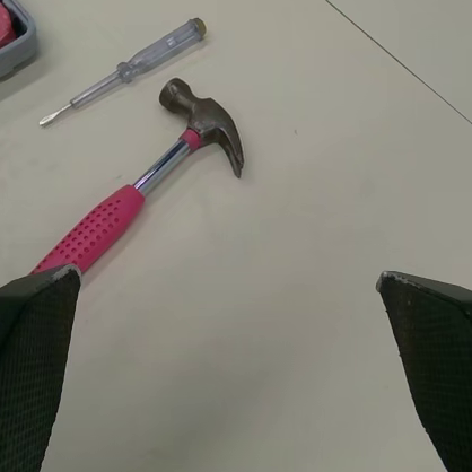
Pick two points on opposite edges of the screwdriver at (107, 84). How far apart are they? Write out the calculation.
Physical span ~ 13.0 cm
Edge pixels: (41, 125), (203, 25)
Apparent span = sqrt((203 - 41)**2 + (125 - 25)**2) = 190 px
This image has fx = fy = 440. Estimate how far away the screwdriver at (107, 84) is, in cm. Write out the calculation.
Depth = focal length * physical span / apparent span = 440 * 13.0 / 190 = 30.1 cm
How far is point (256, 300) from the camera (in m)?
0.240
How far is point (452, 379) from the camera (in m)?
0.075
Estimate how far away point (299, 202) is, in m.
0.264
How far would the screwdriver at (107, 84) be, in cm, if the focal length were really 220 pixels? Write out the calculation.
Depth = focal length * physical span / apparent span = 220 * 13.0 / 190 = 15.1 cm
